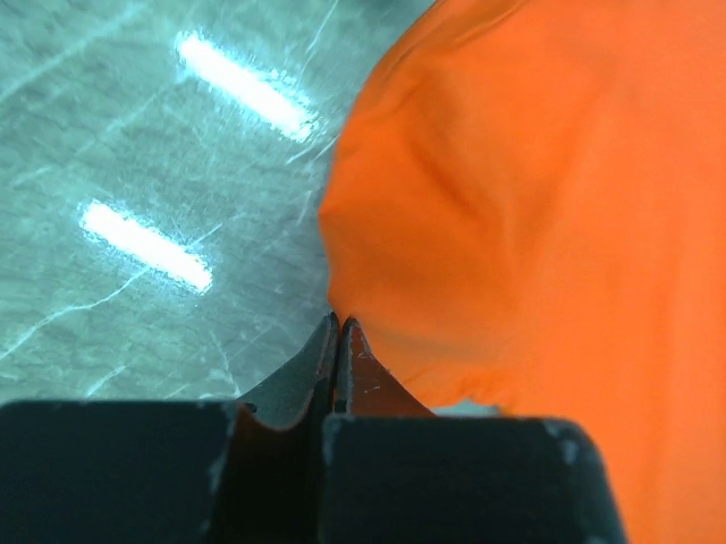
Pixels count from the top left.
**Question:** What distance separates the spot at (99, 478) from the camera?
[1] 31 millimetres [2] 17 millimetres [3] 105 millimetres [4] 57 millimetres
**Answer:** 1

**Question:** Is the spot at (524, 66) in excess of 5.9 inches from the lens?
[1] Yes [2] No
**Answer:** 1

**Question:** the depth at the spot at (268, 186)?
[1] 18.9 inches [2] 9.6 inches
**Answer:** 2

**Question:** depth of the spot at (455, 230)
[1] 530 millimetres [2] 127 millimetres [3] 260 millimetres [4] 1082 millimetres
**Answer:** 3

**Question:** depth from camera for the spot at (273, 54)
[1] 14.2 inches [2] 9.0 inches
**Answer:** 2

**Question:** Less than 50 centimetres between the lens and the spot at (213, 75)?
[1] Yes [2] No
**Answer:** 1

